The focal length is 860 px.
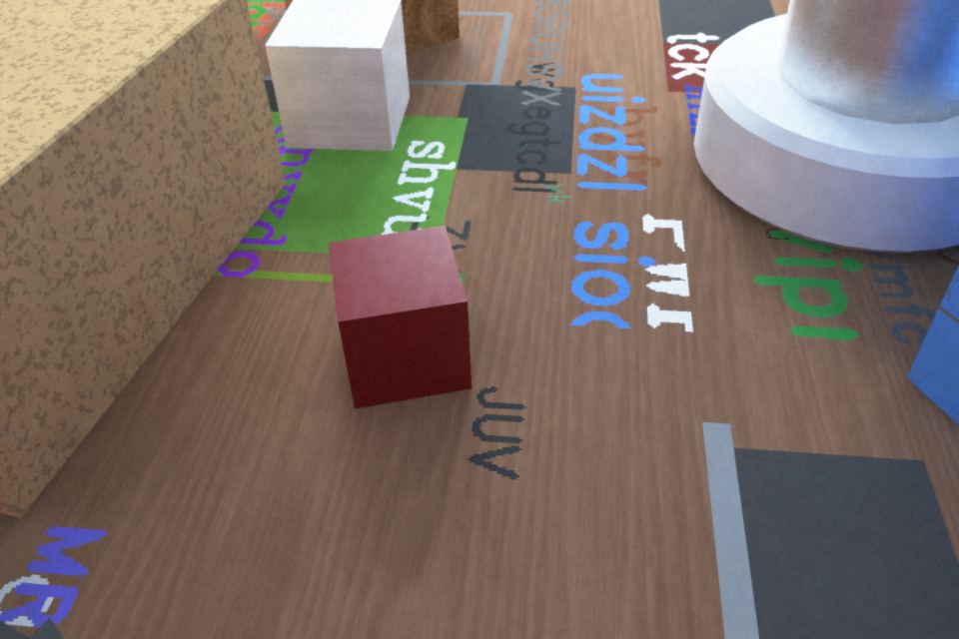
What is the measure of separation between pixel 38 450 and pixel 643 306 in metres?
0.168

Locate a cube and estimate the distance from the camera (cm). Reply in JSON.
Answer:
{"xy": [340, 74], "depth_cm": 30.4}

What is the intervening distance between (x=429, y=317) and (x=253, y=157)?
10.7 centimetres

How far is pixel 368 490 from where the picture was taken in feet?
0.689

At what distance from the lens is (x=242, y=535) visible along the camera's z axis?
20.2cm

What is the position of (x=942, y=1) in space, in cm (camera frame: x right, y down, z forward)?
(12.8, -8.8, 23.6)

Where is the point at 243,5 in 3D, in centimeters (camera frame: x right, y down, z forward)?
(-7.2, -9.6, 26.1)

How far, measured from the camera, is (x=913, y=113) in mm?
260

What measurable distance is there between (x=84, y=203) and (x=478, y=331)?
0.358 ft

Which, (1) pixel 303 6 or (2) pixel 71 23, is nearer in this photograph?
(2) pixel 71 23

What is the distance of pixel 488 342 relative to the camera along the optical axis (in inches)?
9.72

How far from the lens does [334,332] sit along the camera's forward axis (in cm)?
25.2

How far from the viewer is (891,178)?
0.819 ft

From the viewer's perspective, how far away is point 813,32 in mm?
263

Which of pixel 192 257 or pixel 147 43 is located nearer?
pixel 147 43

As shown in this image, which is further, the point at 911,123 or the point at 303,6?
the point at 303,6

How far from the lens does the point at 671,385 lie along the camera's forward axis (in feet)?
0.764

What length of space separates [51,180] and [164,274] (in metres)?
0.053
